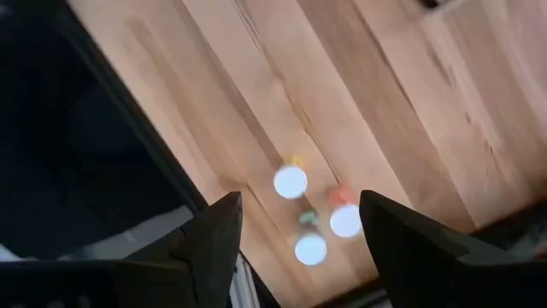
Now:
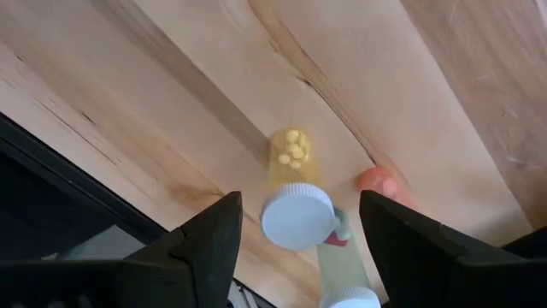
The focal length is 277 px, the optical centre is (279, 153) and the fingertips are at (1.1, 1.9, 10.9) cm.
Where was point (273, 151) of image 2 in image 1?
[283, 165]
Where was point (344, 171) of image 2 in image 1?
[320, 185]
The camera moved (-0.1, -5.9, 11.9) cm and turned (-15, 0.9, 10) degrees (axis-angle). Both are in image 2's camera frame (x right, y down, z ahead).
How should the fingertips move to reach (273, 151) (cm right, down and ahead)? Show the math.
Same point in image 1: (283, 165)
Lens distortion: small
Corrected for the turn = (283, 165) rotated by (15, -0.9, -10) degrees = (274, 91)
Disparity in y = 91 - 151 = -60 px
Pixels from centre = 91 - 153 = -62 px
Depth = (focal length * move down - pixels from centre * move ahead) / disparity = (277 * (-5.9) - (-62) * 11.9) / (-60) = (-1634.3 - (-737.8)) / (-60) = -896.5 / (-60) = 14.9 cm
Right of the camera = (x - centre x) * depth / focal length = (273 - 279) * 14.9 / 277 = -0.3 cm
Down from the camera = (y - centre y) * depth / focal length = (151 - 153) * 14.9 / 277 = -0.1 cm
From the fingertips = (right, down, depth) - fingertips = (-0.3, -0.1, 14.9) - (1.1, 1.9, 10.9) = (-1.4, -2.0, 4.0) cm
Would closing now pinch that exact spot? no
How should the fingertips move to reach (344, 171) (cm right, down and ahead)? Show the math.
Same point in image 1: (320, 185)
Lens distortion: small
Corrected for the turn = (320, 185) rotated by (15, -0.9, -10) degrees = (314, 105)
Disparity in y = 105 - 171 = -66 px
Pixels from centre = 105 - 153 = -48 px
Depth = (focal length * move down - pixels from centre * move ahead) / disparity = (277 * (-5.9) - (-48) * 11.9) / (-66) = (-1634.3 - (-571.2)) / (-66) = -1063.1 / (-66) = 16.1 cm
Right of the camera = (x - centre x) * depth / focal length = (344 - 279) * 16.1 / 277 = 3.8 cm
Down from the camera = (y - centre y) * depth / focal length = (171 - 153) * 16.1 / 277 = 1.0 cm
From the fingertips = (right, down, depth) - fingertips = (3.8, 1.0, 16.1) - (1.1, 1.9, 10.9) = (2.7, -0.9, 5.2) cm
Would closing now pinch that exact spot? no
